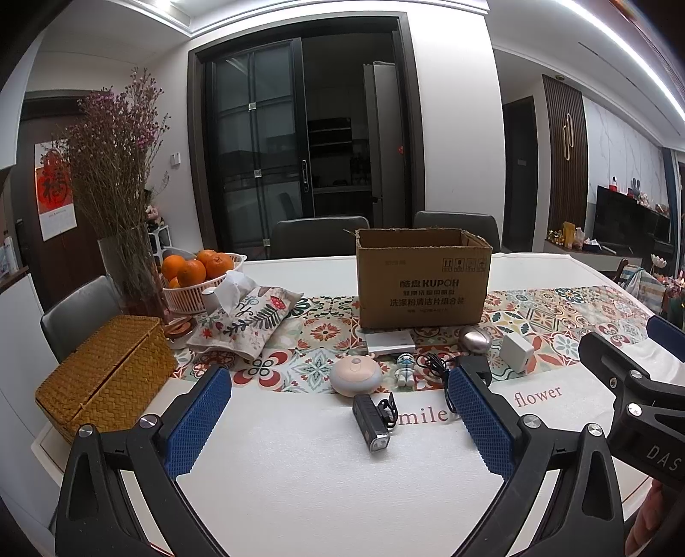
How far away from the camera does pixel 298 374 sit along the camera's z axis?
1.231 feet

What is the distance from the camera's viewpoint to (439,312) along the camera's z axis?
0.435 metres

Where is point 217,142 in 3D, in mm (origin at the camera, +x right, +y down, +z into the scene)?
(-863, -1050, 1503)

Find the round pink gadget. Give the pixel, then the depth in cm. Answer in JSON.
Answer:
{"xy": [355, 376], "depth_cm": 32.2}

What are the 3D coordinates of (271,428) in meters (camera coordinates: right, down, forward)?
(-0.084, 0.168, 0.285)

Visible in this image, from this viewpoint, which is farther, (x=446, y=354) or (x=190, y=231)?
(x=190, y=231)

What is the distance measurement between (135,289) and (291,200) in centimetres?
140.6

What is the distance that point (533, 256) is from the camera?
765 millimetres

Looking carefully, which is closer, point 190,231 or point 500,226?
point 500,226

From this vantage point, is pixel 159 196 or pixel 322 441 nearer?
pixel 322 441

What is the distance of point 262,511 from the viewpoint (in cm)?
18.5

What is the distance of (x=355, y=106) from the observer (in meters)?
2.366

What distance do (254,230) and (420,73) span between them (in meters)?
1.562

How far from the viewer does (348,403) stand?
319 millimetres

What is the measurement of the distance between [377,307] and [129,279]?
48.7cm

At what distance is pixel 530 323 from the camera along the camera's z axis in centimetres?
42.4

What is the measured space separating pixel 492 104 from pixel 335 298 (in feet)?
5.530

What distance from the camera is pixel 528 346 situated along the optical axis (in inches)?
12.06
